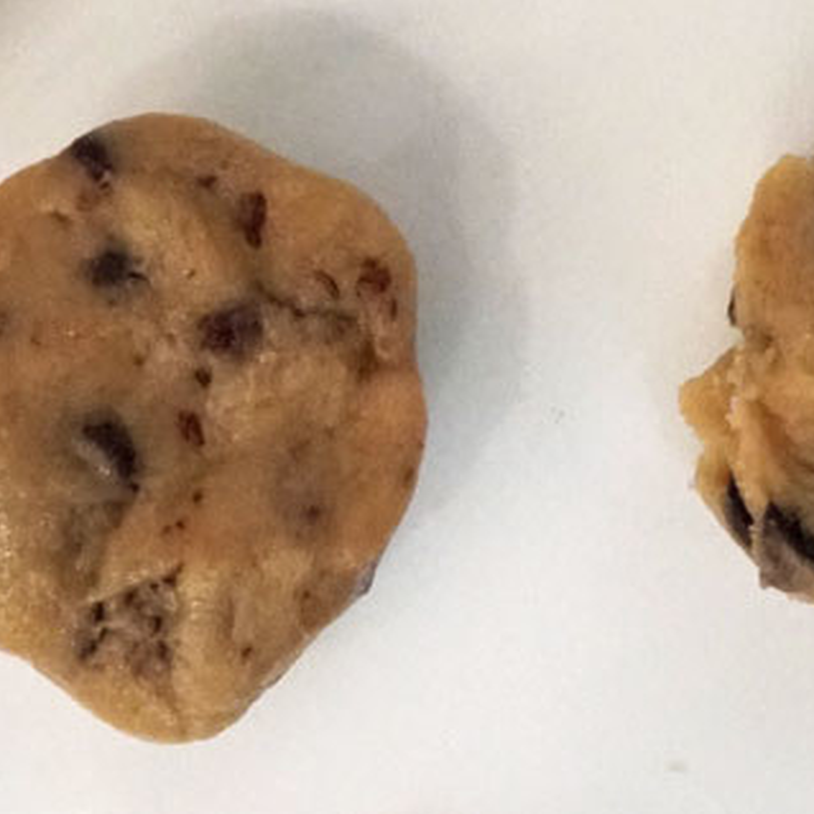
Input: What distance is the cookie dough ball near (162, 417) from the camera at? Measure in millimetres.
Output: 274 millimetres or so.
